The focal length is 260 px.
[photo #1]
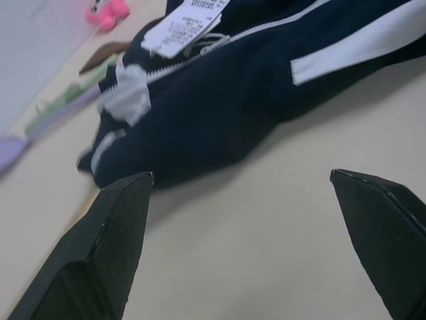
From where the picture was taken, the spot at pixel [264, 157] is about 198 mm away.
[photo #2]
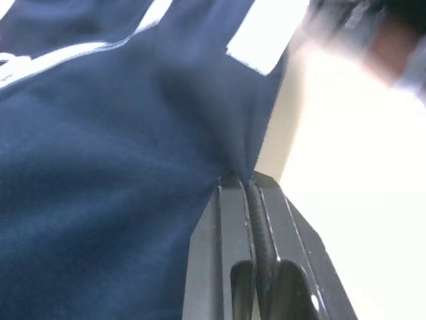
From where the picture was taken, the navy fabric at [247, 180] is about 90 mm away.
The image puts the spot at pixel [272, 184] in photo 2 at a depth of 84 mm.
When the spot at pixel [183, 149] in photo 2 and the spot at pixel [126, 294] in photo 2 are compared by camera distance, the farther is the spot at pixel [183, 149] in photo 2.
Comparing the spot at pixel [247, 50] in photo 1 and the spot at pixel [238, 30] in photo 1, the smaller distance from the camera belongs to the spot at pixel [247, 50] in photo 1.
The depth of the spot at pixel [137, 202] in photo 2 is 93 mm.
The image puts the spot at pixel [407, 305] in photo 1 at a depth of 63 mm.
